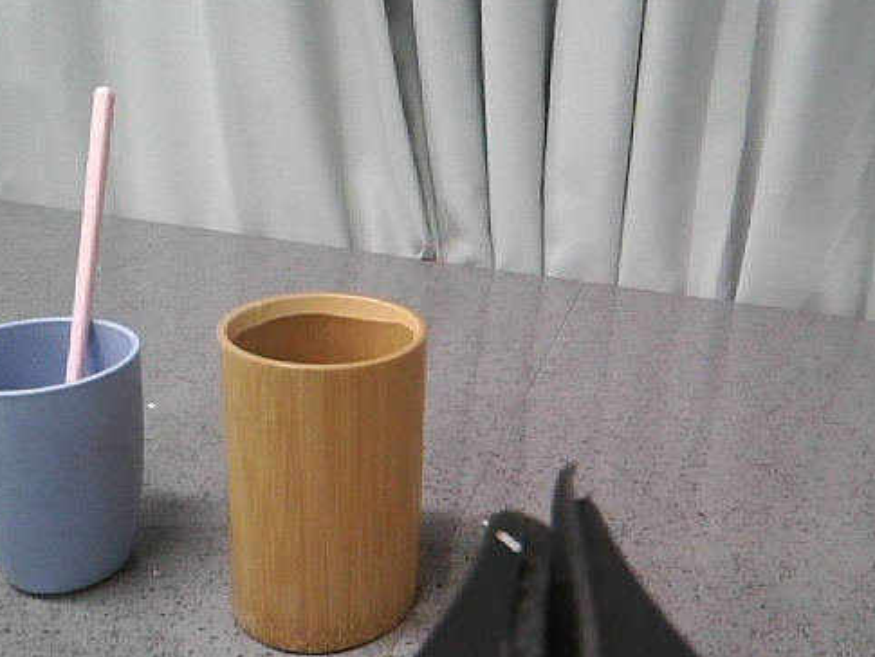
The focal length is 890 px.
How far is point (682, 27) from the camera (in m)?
0.733
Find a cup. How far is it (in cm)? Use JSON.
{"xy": [46, 450], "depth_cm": 35.5}
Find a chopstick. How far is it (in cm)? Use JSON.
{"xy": [87, 233], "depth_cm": 38.1}
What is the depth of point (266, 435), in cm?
33.3
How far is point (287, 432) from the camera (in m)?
0.331
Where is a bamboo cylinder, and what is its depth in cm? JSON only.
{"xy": [323, 471], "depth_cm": 33.8}
